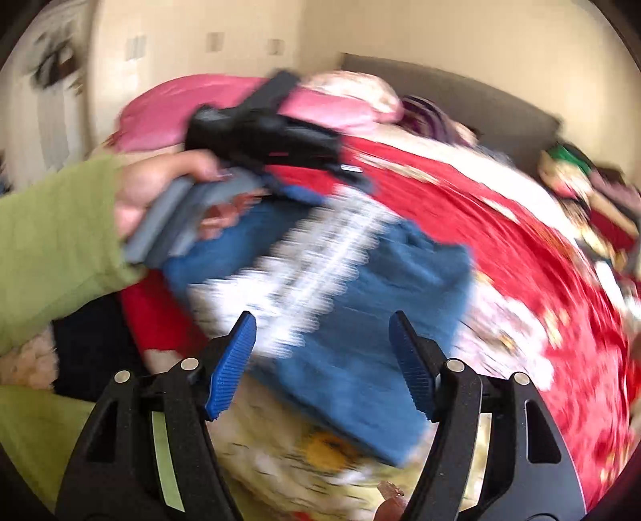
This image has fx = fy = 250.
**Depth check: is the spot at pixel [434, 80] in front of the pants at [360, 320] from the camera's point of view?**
No.

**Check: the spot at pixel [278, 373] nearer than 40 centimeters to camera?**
Yes.

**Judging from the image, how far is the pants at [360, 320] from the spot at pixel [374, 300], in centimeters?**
2.3 centimeters.

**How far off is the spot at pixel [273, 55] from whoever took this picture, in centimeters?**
204.0 centimeters.

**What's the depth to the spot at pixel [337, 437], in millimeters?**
131 millimeters.

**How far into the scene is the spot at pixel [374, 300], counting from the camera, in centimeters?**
20.0 centimeters.

